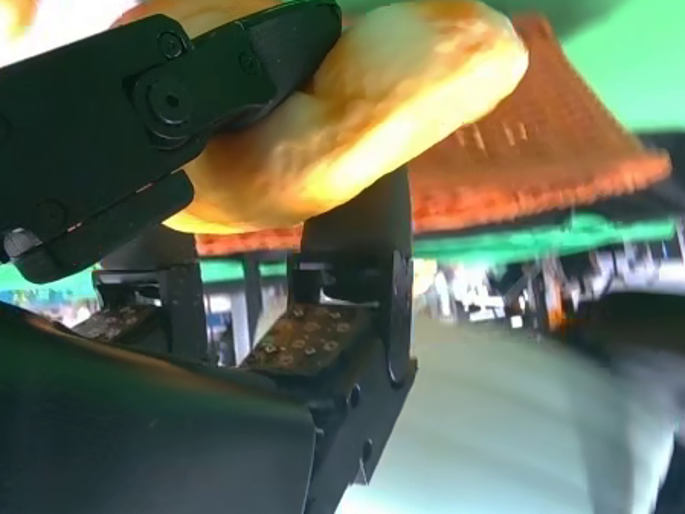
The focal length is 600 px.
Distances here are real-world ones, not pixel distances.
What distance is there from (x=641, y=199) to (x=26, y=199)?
3.612ft

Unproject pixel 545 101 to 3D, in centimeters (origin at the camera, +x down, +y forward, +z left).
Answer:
(-7.0, 26.6, -9.1)

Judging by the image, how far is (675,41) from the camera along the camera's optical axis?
14.62 inches

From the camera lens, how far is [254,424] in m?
0.068

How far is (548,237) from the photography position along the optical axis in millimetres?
1030

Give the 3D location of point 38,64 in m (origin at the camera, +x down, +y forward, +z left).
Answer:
(-0.023, 0.068, 0.036)

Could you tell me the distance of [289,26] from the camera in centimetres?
9.3

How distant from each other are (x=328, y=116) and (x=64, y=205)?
4.6 centimetres

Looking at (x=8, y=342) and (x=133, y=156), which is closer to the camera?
(x=8, y=342)

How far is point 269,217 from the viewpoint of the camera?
10.9cm

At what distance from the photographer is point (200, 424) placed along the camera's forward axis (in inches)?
2.43

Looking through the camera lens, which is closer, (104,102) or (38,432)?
(38,432)

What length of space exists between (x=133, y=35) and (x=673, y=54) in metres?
0.421

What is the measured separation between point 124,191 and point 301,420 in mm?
36

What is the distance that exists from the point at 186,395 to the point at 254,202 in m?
0.050

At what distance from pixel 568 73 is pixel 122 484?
276 millimetres

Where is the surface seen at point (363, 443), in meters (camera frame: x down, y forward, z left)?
(0.031, 0.100, -0.003)

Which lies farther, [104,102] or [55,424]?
[104,102]

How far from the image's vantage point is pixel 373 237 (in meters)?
0.116

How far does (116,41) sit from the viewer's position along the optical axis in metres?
0.074

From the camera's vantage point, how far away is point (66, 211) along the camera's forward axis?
0.069 metres
